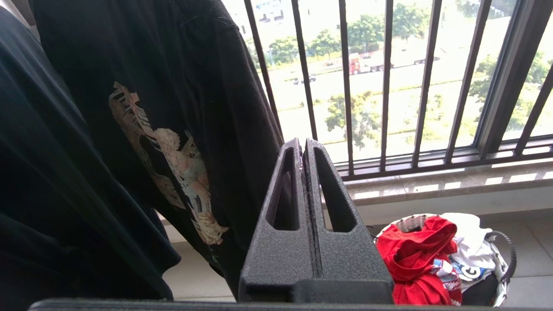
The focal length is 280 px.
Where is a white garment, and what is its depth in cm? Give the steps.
Location: (473, 264)
Endpoints: (464, 213), (478, 281)
Apparent size = √((478 - 464)² + (281 - 213)²) = 69 px
Actual size ≈ 20.9 cm
Distance from the camera = focal length × actual size / apparent size = 280 × 20.9 / 69 = 84.8 cm
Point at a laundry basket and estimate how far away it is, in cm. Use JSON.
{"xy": [411, 221], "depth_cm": 96.3}
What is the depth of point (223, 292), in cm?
127.0
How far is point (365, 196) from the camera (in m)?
1.154
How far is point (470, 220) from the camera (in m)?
0.887
